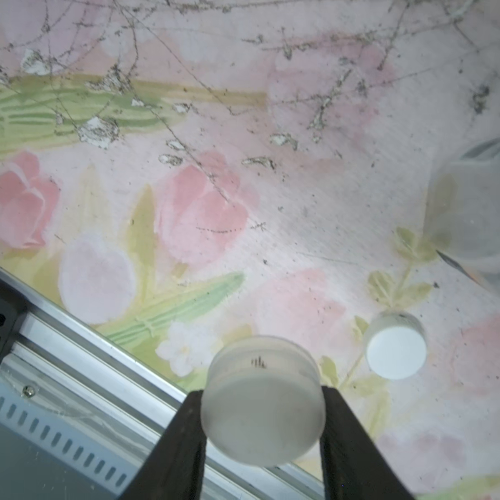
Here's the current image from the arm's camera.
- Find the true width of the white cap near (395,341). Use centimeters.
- 3.9 cm
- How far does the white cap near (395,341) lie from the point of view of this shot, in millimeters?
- 186 mm
